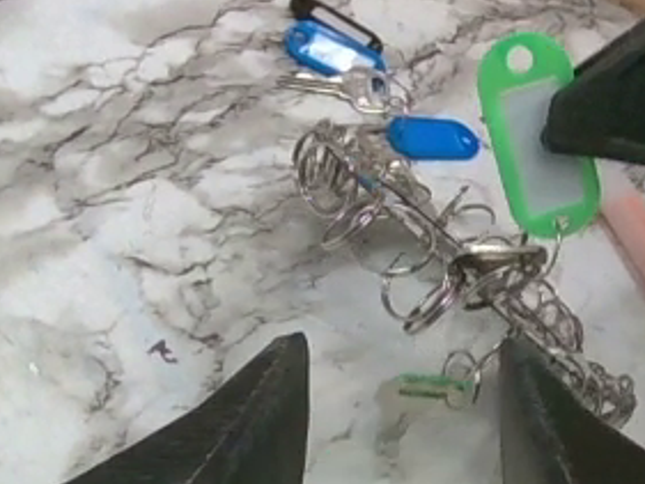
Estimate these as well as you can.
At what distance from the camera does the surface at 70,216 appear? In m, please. about 0.319 meters
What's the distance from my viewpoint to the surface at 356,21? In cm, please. about 44.3 centimeters
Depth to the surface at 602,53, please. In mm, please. about 198 millimeters
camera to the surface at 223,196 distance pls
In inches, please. about 13.7 inches
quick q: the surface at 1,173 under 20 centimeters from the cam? no
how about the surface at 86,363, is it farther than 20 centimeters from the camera yes
